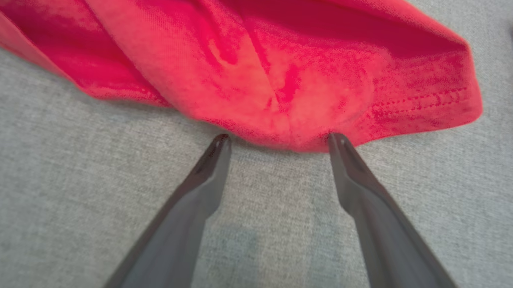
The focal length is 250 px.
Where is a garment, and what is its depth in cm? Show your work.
Pixel: (260, 34)
Edges: (0, 46), (467, 46)
Size in pixels = 467 − 0 = 467 px
True size ≈ 19.6 cm
Depth = focal length × true size / size in pixels = 250 × 19.6 / 467 = 10.5 cm
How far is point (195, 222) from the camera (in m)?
0.071
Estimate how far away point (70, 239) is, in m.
0.092
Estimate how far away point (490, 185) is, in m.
0.133
